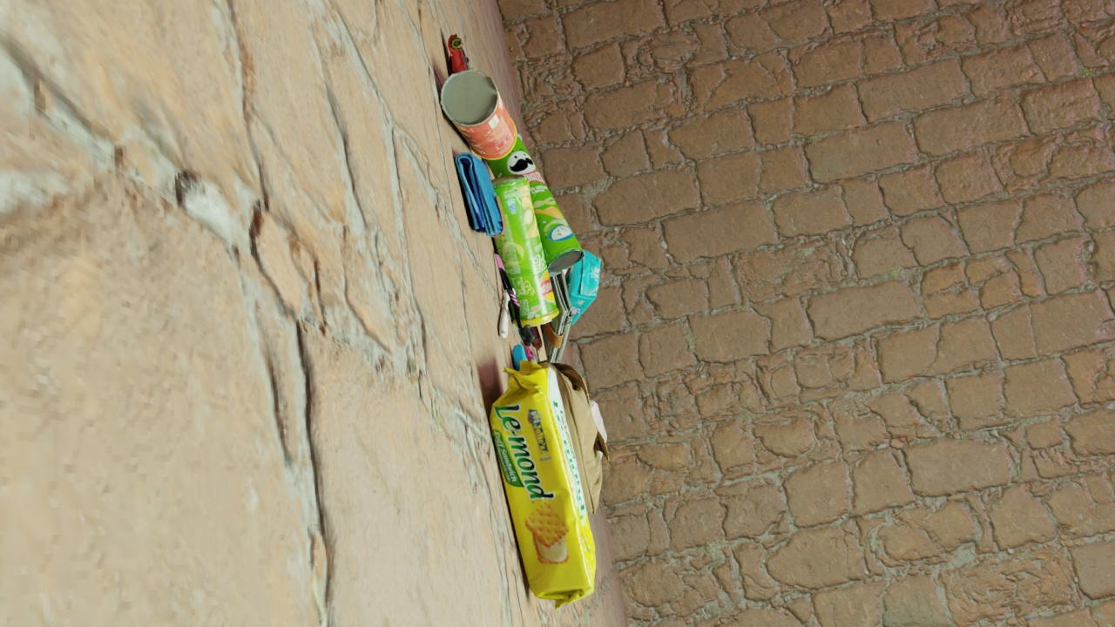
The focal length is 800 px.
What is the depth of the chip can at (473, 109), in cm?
103.9
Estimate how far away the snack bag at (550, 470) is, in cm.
83.5
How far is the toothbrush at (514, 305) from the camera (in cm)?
109.7
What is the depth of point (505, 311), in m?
1.077
